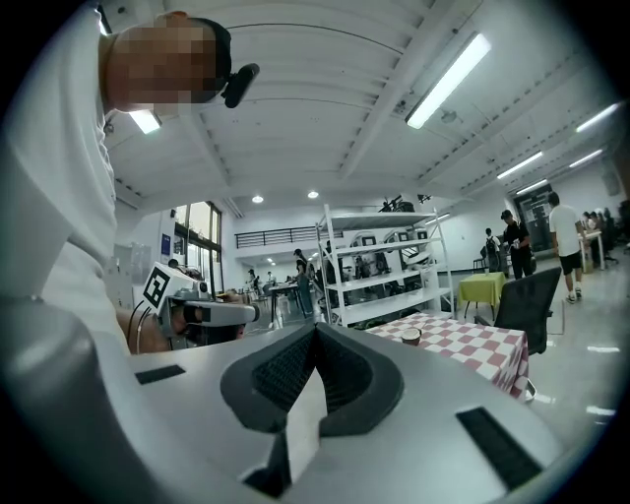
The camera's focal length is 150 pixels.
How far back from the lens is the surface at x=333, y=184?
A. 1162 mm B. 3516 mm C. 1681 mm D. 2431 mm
D

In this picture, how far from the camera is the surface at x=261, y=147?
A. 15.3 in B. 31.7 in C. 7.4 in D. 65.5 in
D

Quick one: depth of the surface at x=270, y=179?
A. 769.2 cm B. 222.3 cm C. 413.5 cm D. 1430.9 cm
B

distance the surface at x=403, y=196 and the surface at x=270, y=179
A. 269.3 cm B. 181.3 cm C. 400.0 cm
A

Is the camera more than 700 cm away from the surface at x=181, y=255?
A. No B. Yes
A

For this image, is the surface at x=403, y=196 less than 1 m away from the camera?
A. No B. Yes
A

